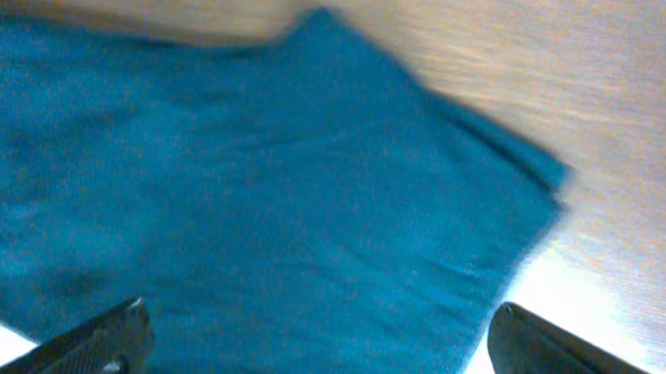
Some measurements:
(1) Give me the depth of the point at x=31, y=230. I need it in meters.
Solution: 0.304 m
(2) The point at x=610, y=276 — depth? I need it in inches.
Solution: 10.7 in
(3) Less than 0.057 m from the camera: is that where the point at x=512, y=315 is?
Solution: No
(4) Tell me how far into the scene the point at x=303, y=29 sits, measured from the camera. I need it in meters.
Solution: 0.280 m
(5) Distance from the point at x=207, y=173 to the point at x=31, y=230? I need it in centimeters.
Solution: 16.9 cm
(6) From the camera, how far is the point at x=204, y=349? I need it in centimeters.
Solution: 29.3 cm
